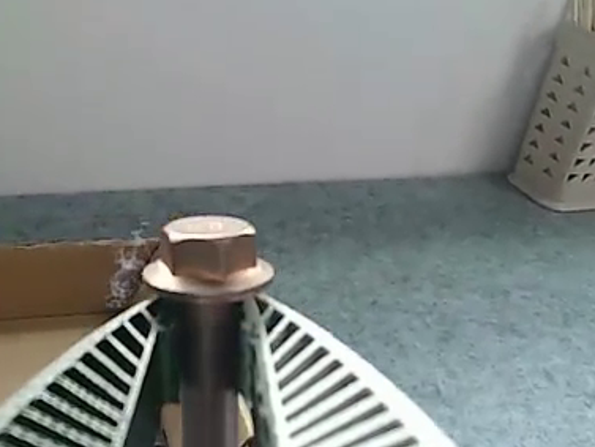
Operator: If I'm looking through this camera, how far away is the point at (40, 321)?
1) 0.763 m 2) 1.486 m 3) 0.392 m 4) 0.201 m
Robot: 3) 0.392 m
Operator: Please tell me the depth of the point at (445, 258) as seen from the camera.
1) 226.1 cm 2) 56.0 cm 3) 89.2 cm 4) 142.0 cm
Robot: 2) 56.0 cm
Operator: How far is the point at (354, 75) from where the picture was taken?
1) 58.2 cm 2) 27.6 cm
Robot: 1) 58.2 cm
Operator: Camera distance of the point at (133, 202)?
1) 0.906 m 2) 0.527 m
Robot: 2) 0.527 m
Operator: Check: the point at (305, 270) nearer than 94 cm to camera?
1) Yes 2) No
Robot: 1) Yes
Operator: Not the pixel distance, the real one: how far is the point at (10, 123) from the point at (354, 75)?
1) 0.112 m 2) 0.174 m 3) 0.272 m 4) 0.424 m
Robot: 3) 0.272 m
